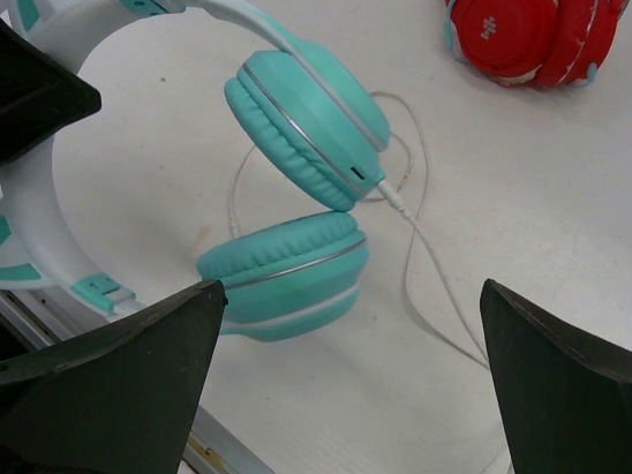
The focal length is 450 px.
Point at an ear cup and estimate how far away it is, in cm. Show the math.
Position in the image: (291, 275)
Edges: (272, 226), (308, 330)
Apparent size = √((308 - 272)² + (330 - 226)²) = 110 px
True size ≈ 5.4 cm
Depth = focal length · true size / apparent size = 450 · 5.4 / 110 = 22.1 cm
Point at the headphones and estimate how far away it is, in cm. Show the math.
Position in the image: (532, 34)
Edges: (444, 23), (617, 23)
Apparent size = 617 - 444 = 173 px
True size ≈ 14.2 cm
Depth = focal length · true size / apparent size = 450 · 14.2 / 173 = 36.9 cm
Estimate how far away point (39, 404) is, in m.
0.067
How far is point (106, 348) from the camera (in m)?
0.086
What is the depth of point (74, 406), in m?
0.075
